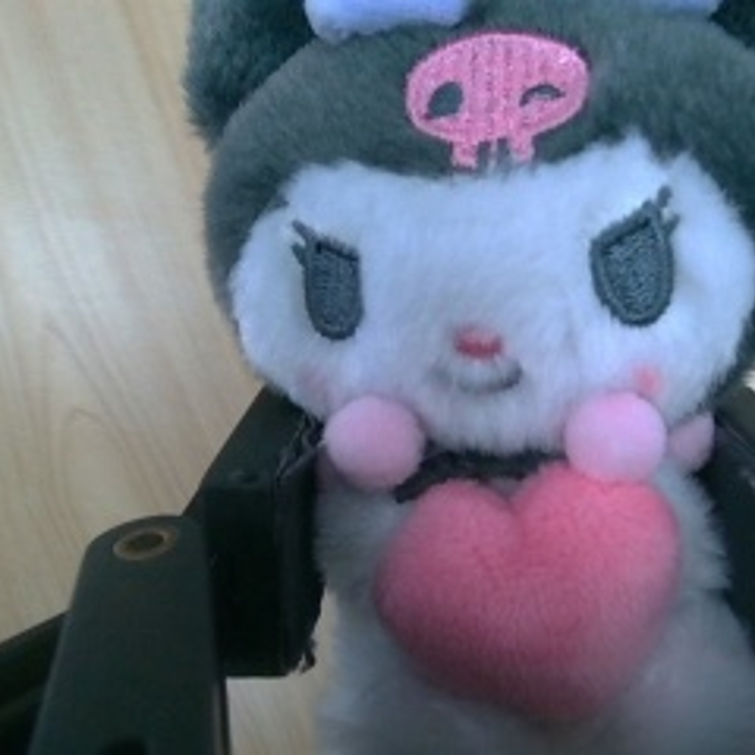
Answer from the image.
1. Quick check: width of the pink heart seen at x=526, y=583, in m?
0.028 meters
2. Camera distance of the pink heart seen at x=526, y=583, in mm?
66 millimeters
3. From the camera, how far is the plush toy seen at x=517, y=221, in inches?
2.6 inches
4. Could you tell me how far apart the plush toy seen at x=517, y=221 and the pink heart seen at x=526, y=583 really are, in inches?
1.4 inches
